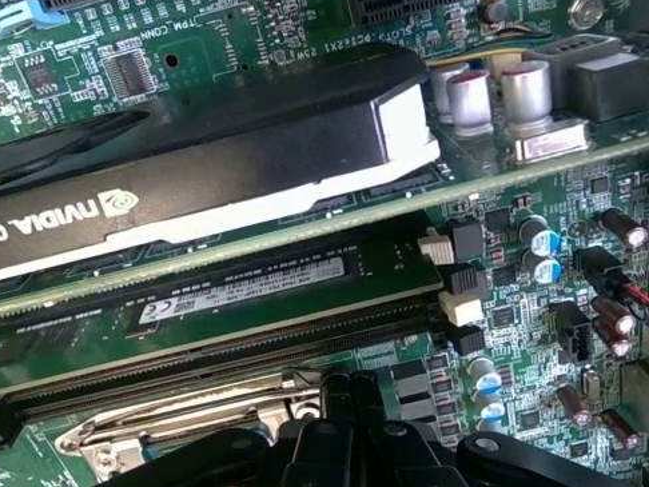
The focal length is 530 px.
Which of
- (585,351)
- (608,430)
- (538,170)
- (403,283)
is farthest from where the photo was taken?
(608,430)

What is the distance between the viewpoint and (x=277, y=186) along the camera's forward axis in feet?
0.214

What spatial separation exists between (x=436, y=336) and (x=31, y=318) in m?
0.116

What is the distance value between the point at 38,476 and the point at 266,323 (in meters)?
0.125

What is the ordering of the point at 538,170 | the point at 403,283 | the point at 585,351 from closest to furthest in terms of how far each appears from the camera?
the point at 538,170 < the point at 403,283 < the point at 585,351

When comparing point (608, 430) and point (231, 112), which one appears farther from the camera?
point (608, 430)

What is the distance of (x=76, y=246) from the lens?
0.220 ft

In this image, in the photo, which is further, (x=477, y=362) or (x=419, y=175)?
(x=477, y=362)

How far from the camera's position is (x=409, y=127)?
6.6 cm

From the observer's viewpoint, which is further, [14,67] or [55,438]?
[55,438]

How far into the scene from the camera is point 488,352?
17.2 cm

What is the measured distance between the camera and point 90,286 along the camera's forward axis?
0.221ft

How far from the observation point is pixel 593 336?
0.565 ft

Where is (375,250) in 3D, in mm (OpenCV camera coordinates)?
(13, 2, 137)

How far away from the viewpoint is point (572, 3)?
12.5 cm

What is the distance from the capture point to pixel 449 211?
0.485ft

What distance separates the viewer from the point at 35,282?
0.072m

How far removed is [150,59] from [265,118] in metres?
0.075

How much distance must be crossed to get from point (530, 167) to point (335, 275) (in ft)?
0.232

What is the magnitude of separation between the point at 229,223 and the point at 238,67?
2.83 inches

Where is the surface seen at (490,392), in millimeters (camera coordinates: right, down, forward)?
(52, 47, 168)

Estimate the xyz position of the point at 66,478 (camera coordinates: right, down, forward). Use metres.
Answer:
(-0.091, 0.083, 0.184)

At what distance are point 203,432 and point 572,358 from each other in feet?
0.387
